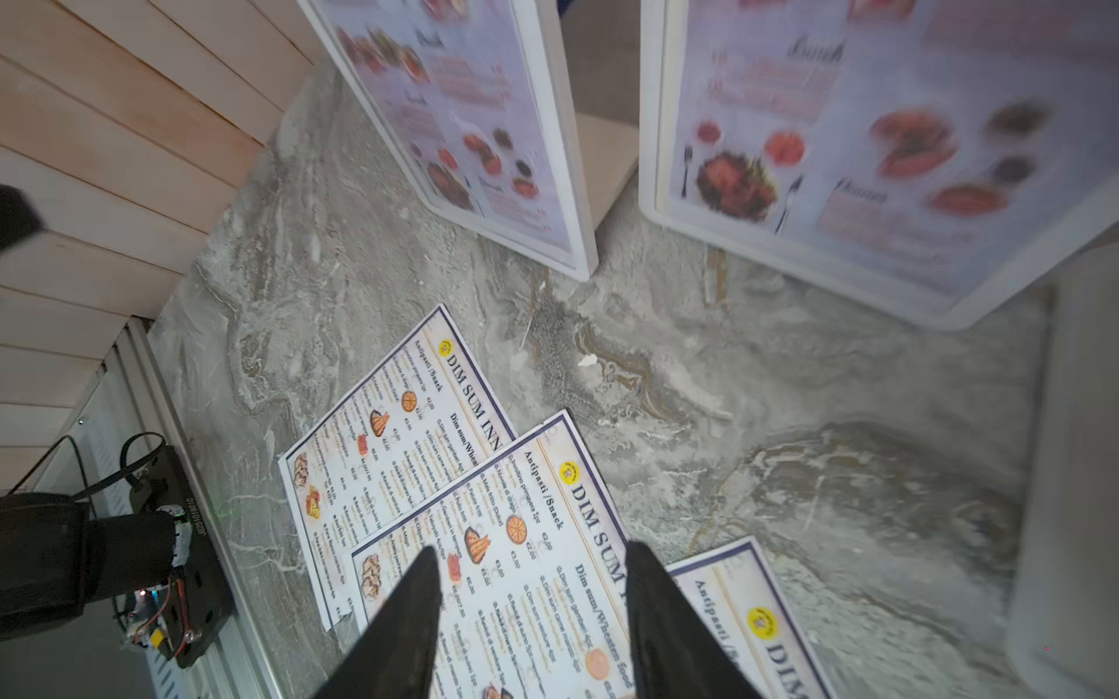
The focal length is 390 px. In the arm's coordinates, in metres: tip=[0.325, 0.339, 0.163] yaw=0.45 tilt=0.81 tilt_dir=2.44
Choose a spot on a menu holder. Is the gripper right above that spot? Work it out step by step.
Menu holder: at (880, 147)
Where the gripper would land: (640, 504)
Offset right in the image ≈ 0.113 m
Offset up in the image ≈ 0.134 m
Image right, in the arm's axes = (cos(yaw), sin(yaw)) = (cos(0.45), sin(0.45)) = (0.900, 0.435)
Image up, in the arm's axes = (-sin(yaw), cos(yaw)) = (-0.435, 0.900)
Move = offset right × image right + offset up × image up = 0.113 × (0.900, 0.435) + 0.134 × (-0.435, 0.900) = (0.043, 0.170) m
Target = tip + move = (0.325, 0.339) + (0.043, 0.170) = (0.368, 0.509) m
Length of the move = √(0.043² + 0.170²) = 0.175 m
Lined up (within 0.02 m)? 0.175 ≥ 0.02, so no
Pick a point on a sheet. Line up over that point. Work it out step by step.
Sheet: at (410, 430)
Where the gripper would land: (640, 504)
Offset right in the image ≈ -0.173 m
Offset up in the image ≈ 0.042 m
Image right, in the arm's axes = (cos(yaw), sin(yaw)) = (cos(0.45), sin(0.45)) = (0.900, 0.435)
Image up, in the arm's axes = (-sin(yaw), cos(yaw)) = (-0.435, 0.900)
Move = offset right × image right + offset up × image up = -0.173 × (0.900, 0.435) + 0.042 × (-0.435, 0.900) = (-0.174, -0.037) m
Target = tip + move = (0.325, 0.339) + (-0.174, -0.037) = (0.151, 0.302) m
Length of the move = √((-0.174)² + (-0.037)²) = 0.178 m
Lined up already (within 0.02 m)? 0.178 ≥ 0.02, so no
